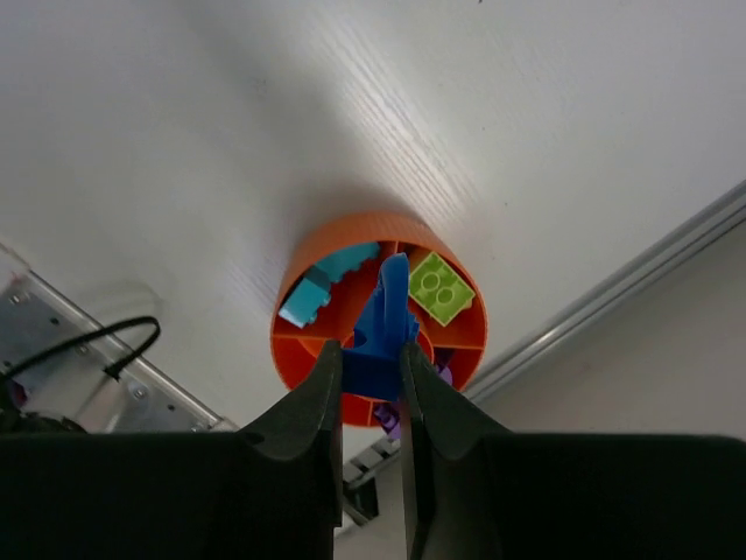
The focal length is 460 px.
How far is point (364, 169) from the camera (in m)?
0.355
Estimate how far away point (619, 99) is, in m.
0.355
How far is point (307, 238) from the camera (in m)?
0.361
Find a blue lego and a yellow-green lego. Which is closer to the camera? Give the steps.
Blue lego: at (384, 334), depth ~ 14.8 cm
Yellow-green lego: at (438, 287), depth ~ 30.4 cm
Depths: 14.8 < 30.4
Closer: blue lego
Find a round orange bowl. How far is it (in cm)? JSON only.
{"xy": [302, 263], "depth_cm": 29.4}
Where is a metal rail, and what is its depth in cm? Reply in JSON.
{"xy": [630, 280], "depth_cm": 42.6}
